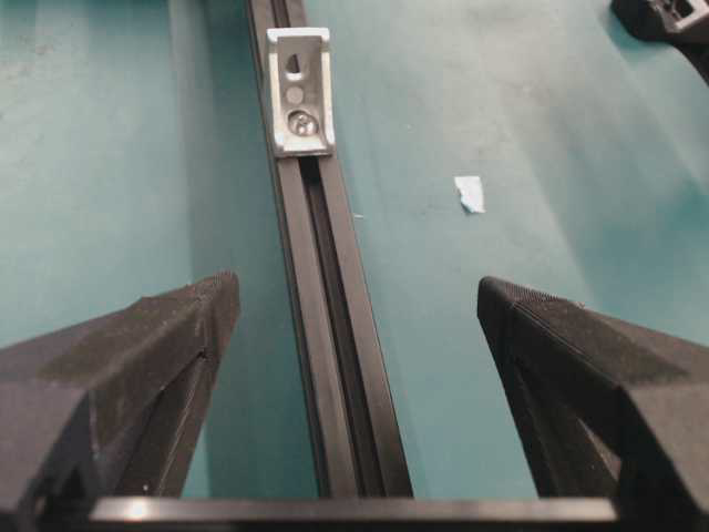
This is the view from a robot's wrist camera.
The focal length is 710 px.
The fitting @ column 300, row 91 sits 22.5 centimetres from the camera.
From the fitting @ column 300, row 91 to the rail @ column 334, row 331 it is 8.2 centimetres.
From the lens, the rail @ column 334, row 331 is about 18.9 centimetres away.
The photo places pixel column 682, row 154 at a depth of 29.9 centimetres.
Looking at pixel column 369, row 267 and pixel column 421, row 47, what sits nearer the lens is pixel column 369, row 267.
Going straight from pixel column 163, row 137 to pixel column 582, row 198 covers 16.3 centimetres.
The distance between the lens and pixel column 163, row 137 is 26.5 centimetres.
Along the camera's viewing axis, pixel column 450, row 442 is 21.3 centimetres out.
